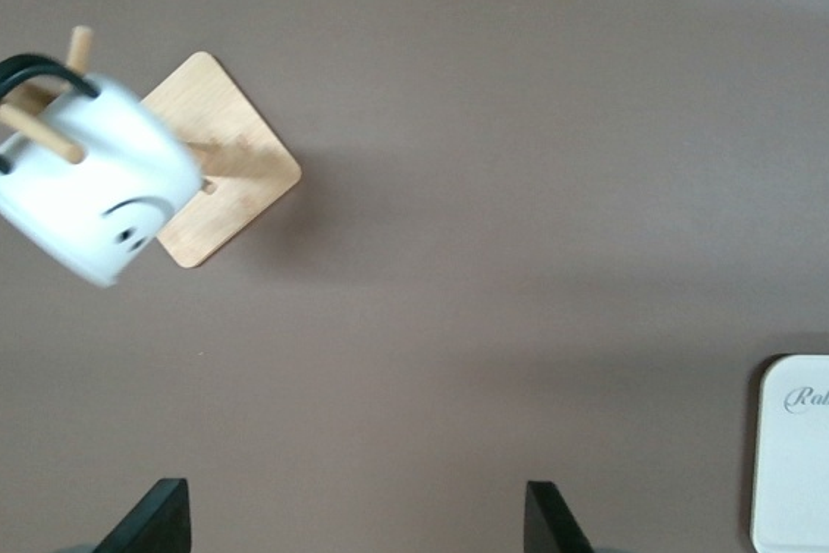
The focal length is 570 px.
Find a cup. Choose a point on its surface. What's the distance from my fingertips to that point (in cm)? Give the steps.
Where the fingertips would meet: at (357, 511), depth ≈ 16.4 cm
Cup: at (93, 210), depth ≈ 29.7 cm
Ahead = object depth - fingertip depth = 29.7 - 16.4 = 13.3 cm
Right of the fingertips ≈ -14.8 cm
Down from the fingertips ≈ -10.8 cm
Straight-line distance = √(ahead² + right² + down²) = √(13.3² + (-14.8)² + (-10.8)²) = 22.6 cm
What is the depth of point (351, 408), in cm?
60.0
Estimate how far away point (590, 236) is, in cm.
56.8
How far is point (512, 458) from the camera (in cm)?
59.5
